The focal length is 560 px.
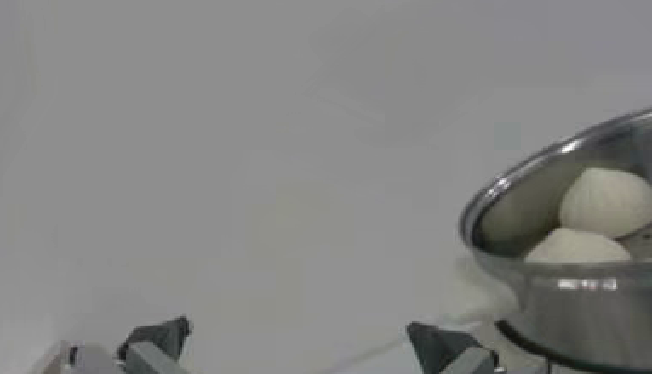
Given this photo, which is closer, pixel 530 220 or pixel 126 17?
pixel 530 220

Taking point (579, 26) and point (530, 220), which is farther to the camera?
point (579, 26)

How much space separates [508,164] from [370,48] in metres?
0.232

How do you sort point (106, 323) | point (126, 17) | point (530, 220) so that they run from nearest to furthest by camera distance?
point (530, 220)
point (126, 17)
point (106, 323)

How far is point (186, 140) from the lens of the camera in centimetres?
70.8

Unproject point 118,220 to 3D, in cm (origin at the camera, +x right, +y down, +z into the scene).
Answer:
(-27.5, 4.4, 71.9)

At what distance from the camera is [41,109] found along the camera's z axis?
68.9cm

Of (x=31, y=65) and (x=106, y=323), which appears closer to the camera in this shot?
(x=31, y=65)

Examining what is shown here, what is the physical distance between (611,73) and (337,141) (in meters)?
0.351

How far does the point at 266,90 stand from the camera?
705 mm

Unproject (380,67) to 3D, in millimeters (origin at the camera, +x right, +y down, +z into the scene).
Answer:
(66, -149, 709)

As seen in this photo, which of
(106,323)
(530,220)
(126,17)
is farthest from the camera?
(106,323)

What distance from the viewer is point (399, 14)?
699 mm

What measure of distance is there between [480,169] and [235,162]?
12.45 inches

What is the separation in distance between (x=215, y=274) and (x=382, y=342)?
0.807ft

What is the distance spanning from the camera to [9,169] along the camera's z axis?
0.698 metres

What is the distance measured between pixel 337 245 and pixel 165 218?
0.230 m

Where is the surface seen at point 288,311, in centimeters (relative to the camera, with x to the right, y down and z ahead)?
(-5.2, 16.9, 75.7)

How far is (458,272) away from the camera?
425 millimetres

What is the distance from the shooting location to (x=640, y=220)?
488mm

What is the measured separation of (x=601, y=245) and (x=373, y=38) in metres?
0.392

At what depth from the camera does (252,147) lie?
71.6 cm

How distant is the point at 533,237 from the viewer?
1.717 ft
